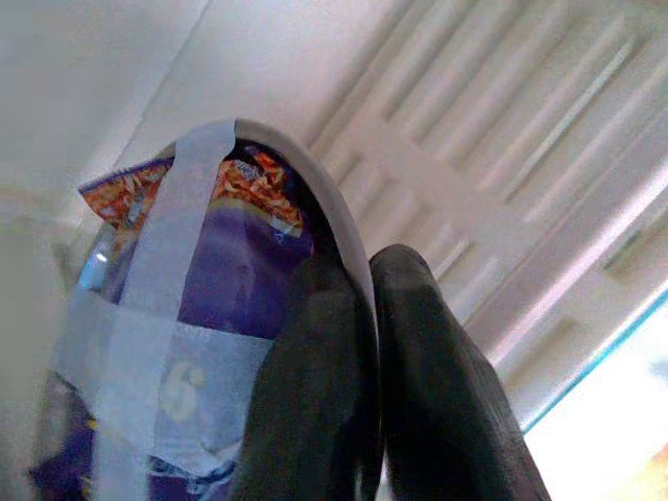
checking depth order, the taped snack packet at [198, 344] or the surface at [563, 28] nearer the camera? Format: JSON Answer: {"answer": "taped snack packet at [198, 344]"}
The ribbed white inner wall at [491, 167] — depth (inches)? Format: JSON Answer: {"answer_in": 9.4}
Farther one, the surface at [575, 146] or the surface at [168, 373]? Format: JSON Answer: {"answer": "surface at [575, 146]"}
